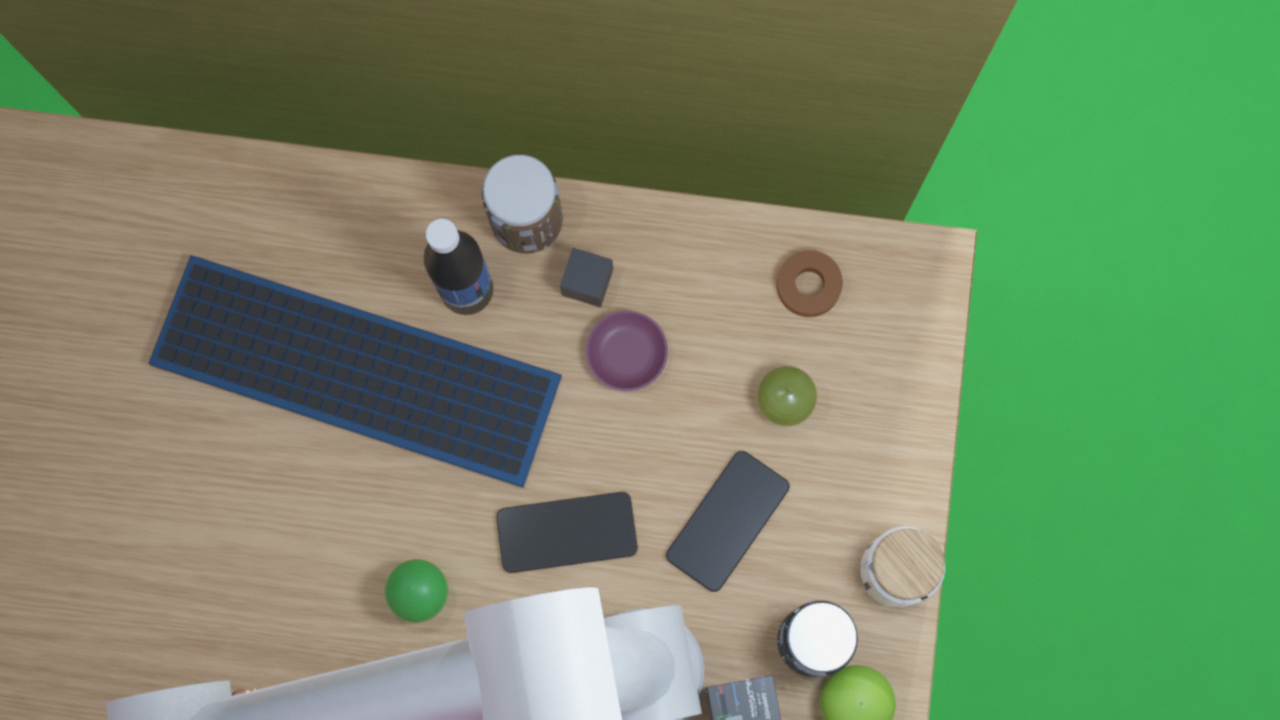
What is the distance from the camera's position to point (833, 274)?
6.260ft

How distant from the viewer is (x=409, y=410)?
188.5 cm

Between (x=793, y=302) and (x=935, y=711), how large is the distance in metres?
1.104

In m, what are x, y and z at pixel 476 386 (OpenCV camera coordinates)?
(-0.178, 0.029, 1.893)

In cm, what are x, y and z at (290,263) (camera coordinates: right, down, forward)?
(-38.9, -10.7, 193.5)

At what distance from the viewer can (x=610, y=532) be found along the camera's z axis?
186.6 cm

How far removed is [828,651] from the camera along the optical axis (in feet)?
5.670

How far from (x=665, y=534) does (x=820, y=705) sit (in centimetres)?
24.4

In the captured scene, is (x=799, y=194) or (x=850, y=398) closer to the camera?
(x=850, y=398)

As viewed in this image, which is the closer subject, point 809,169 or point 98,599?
point 98,599

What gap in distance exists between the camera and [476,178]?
1.953 metres

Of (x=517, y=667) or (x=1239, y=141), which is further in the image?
(x=1239, y=141)

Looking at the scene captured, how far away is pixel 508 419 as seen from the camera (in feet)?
6.185

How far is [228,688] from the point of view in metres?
1.396

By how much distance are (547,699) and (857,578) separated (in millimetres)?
728

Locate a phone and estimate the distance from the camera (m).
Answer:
(727,521), 1.868 m

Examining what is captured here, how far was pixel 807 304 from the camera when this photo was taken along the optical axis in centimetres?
190.2

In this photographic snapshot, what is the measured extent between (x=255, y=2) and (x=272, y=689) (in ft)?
3.859
